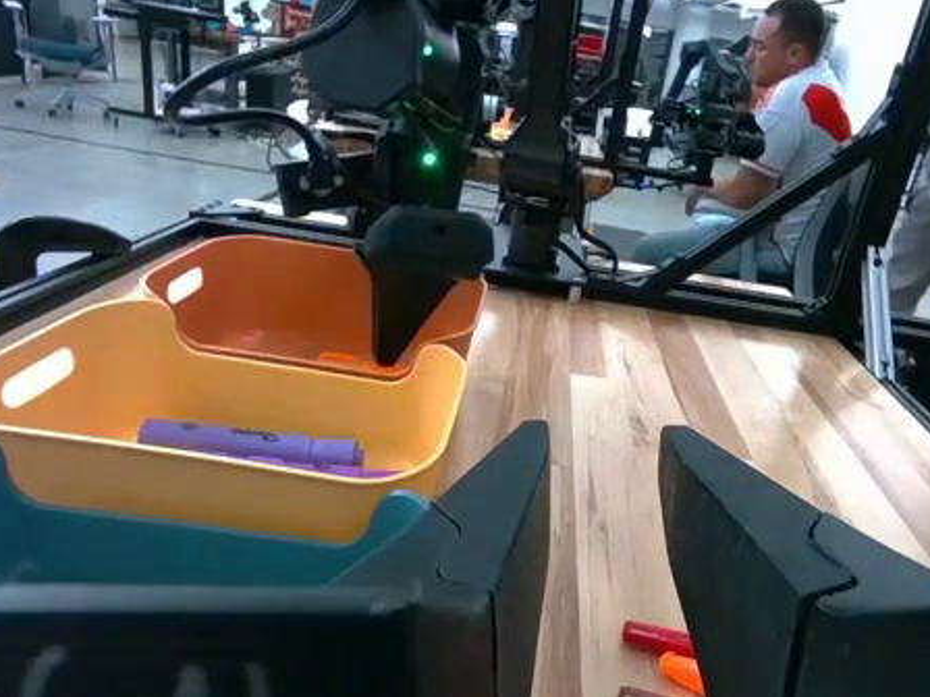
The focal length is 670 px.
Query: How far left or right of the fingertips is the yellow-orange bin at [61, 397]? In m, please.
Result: Left by 0.27 meters.
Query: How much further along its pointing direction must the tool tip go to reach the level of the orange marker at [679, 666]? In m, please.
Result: 0.14 meters.
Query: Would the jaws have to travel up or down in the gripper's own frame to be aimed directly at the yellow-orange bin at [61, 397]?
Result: Down.
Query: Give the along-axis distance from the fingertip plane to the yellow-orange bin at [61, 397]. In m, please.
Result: 0.22 meters.
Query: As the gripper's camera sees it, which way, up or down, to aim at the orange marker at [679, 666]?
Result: Down.
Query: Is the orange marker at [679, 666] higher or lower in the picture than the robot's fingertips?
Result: Lower.
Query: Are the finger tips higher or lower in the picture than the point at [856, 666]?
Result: Higher.
